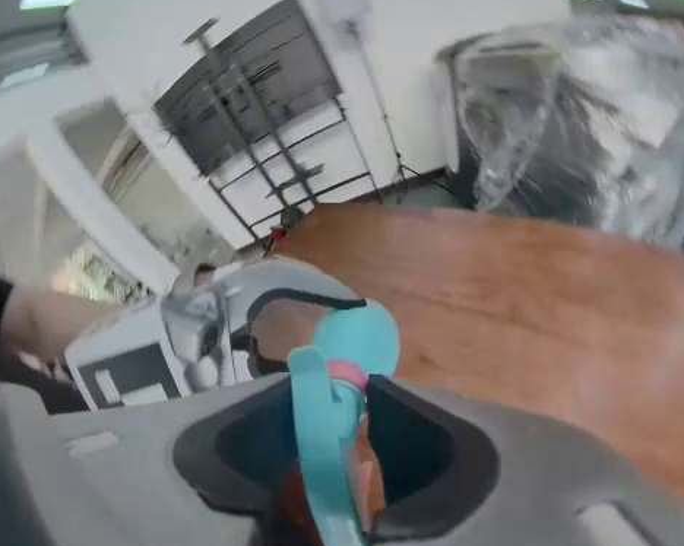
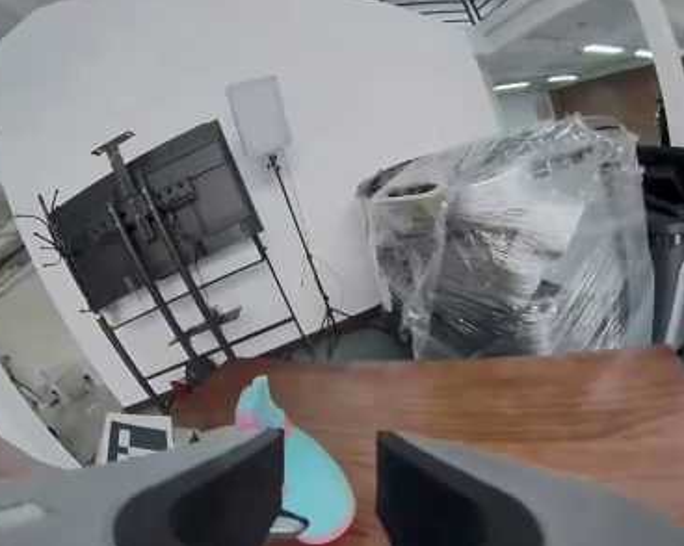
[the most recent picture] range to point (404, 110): 71.6 in
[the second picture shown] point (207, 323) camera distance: 58.3 in
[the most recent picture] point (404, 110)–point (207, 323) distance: 74.6 in
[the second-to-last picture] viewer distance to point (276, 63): 37.5 in
